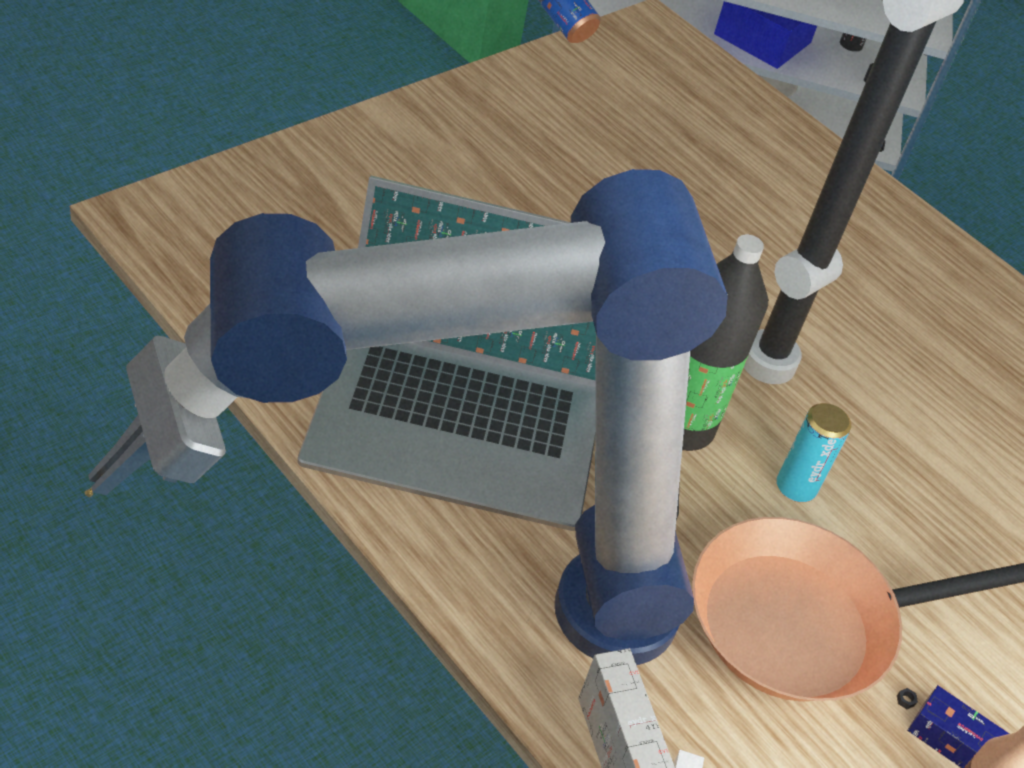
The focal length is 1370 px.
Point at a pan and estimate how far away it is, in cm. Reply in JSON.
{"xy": [809, 608], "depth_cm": 157.9}
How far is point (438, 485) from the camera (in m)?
1.606
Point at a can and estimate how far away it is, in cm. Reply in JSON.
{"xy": [813, 452], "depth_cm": 161.5}
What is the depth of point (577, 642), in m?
1.489
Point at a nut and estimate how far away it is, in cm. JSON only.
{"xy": [909, 695], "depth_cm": 152.0}
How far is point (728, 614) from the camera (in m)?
1.556
